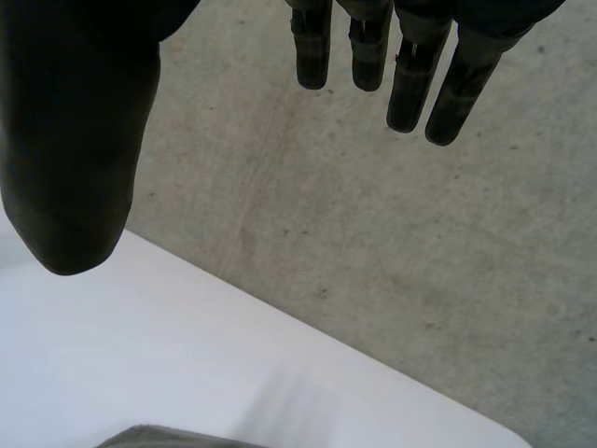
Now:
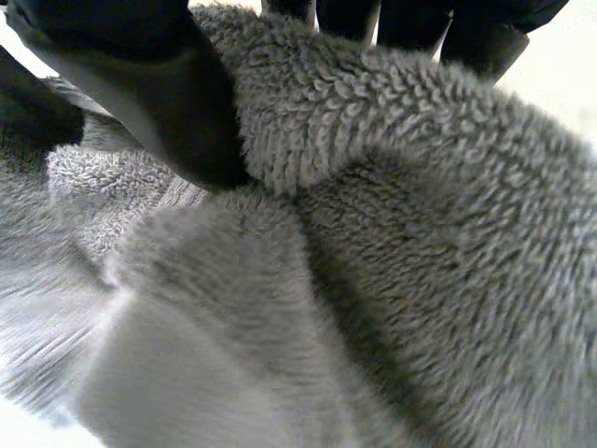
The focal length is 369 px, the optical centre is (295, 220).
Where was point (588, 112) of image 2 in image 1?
[399, 279]
